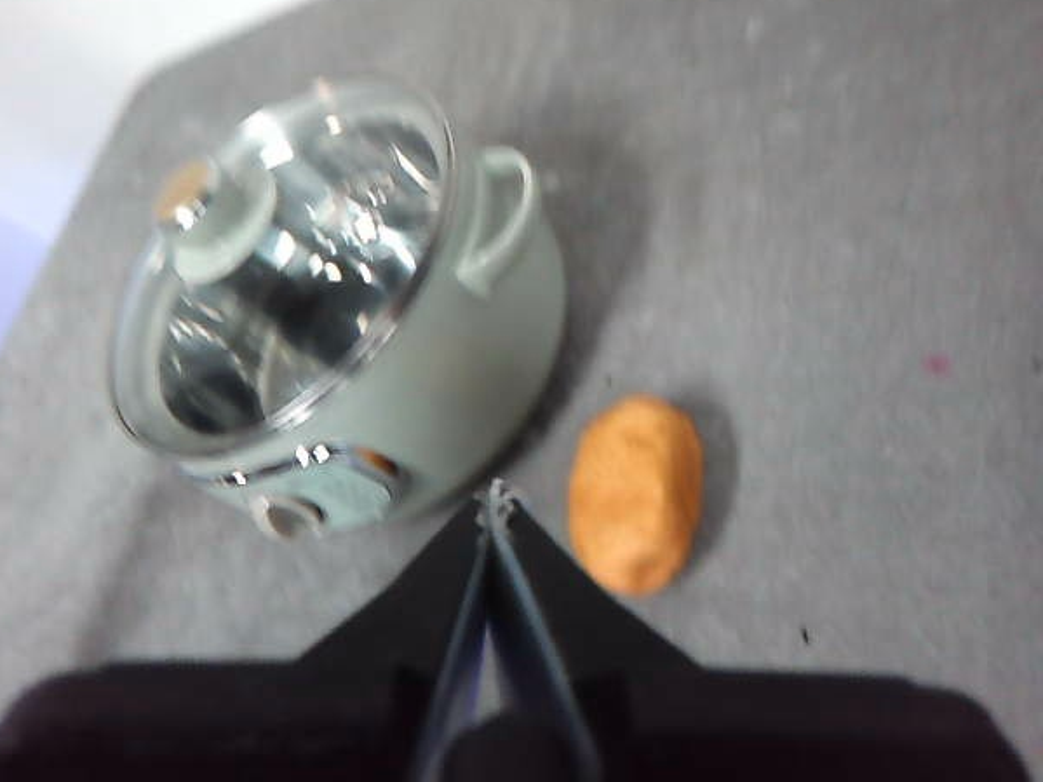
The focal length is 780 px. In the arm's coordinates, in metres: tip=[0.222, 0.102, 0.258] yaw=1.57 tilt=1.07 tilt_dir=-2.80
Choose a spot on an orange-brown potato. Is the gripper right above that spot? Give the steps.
Orange-brown potato: pixel (634, 507)
Where the gripper would land: (819, 737)
Gap right in the picture ~ -0.049 m
Gap up in the picture ~ 0.089 m
Picture right, in the arm's axes = (cos(yaw), sin(yaw)) = (cos(1.57), sin(1.57)) = (0.001, 1.000)
Picture up, in the arm's axes = (-sin(yaw), cos(yaw)) = (-1.000, 0.001)
Move = gap right * picture right + gap up * picture up = -0.049 * (0.001, 1.000) + 0.089 * (-1.000, 0.001) = (-0.089, -0.049) m
New position = tip + move = (0.222, 0.102) + (-0.089, -0.049) = (0.133, 0.053) m
Length of the move = sqrt((-0.089)**2 + (-0.049)**2) = 0.102 m
Lined up (within 0.02 m)? 0.102 >= 0.02, so no
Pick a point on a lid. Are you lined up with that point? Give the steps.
Lid: pixel (282, 263)
Where the gripper would land: (819, 737)
Gap right in the picture ~ -0.254 m
Gap up in the picture ~ 0.283 m
Picture right, in the arm's axes = (cos(yaw), sin(yaw)) = (cos(1.57), sin(1.57)) = (0.001, 1.000)
Picture up, in the arm's axes = (-sin(yaw), cos(yaw)) = (-1.000, 0.001)
Move = gap right * picture right + gap up * picture up = -0.254 * (0.001, 1.000) + 0.283 * (-1.000, 0.001) = (-0.283, -0.254) m
New position = tip + move = (0.222, 0.102) + (-0.283, -0.254) = (-0.061, -0.152) m
Length of the move = sqrt((-0.283)**2 + (-0.254)**2) = 0.380 m
Lined up (within 0.02 m)? 0.380 >= 0.02, so no
